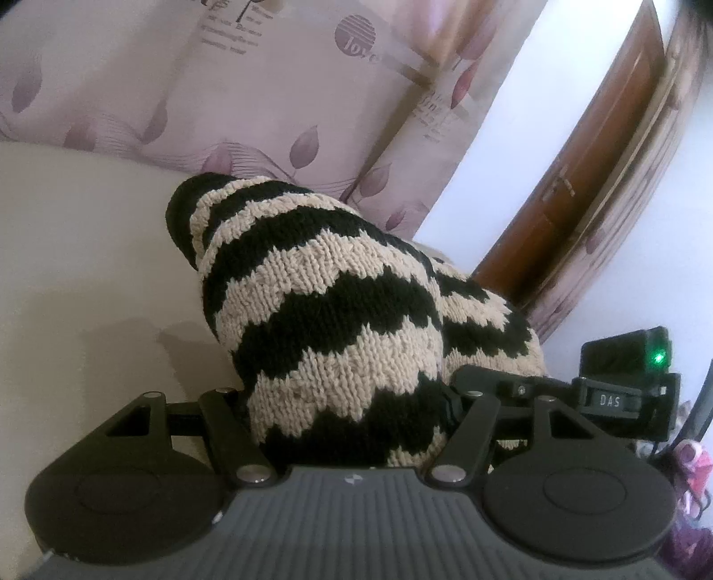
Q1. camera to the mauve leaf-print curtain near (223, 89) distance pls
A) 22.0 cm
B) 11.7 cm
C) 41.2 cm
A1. C)

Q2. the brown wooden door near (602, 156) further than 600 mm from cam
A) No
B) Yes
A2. B)

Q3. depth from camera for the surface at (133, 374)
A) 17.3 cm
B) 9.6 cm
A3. A)

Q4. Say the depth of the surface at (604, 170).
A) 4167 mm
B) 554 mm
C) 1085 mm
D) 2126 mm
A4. C)

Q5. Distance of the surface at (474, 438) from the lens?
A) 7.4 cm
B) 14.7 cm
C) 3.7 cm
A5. A)

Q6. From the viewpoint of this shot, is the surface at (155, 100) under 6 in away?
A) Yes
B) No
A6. B)

